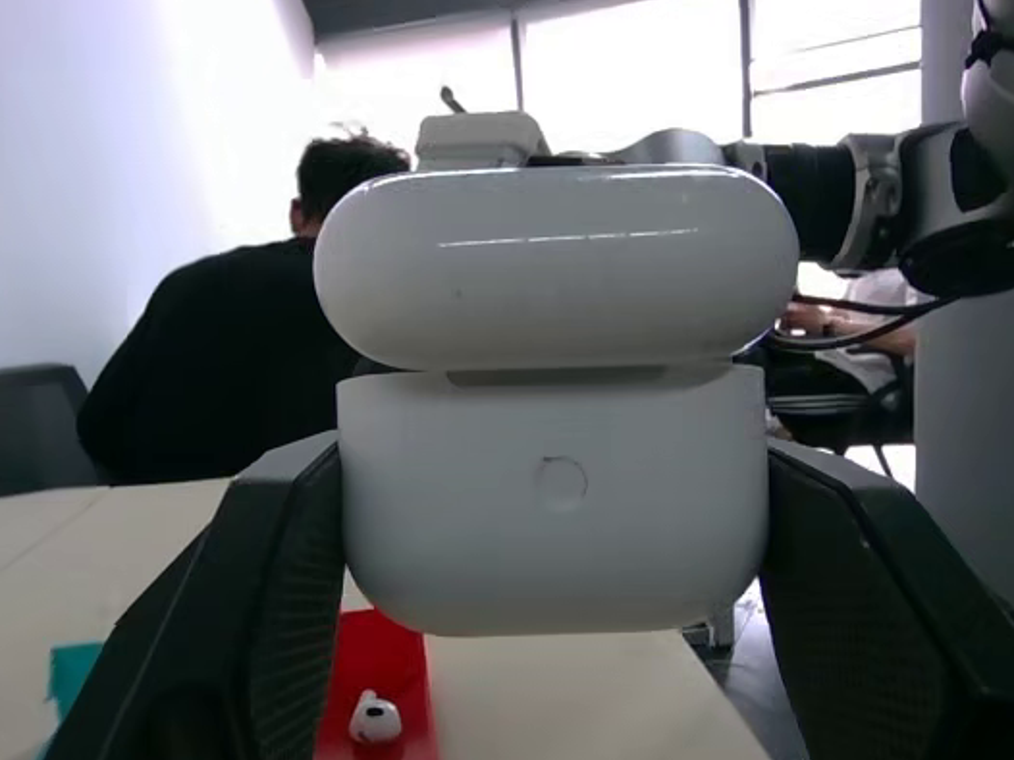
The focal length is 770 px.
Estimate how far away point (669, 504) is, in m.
0.084
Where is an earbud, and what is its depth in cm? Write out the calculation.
Location: (374, 718)
Edge pixels: (354, 711), (400, 731)
Size in pixels = √((400 − 354)² + (731 − 711)²) = 50 px
Real size ≈ 1.8 cm
Depth = focal length × real size ÷ size in pixels = 770 × 1.8 ÷ 50 = 27.7 cm
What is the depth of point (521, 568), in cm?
8.5
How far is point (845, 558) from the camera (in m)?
0.073
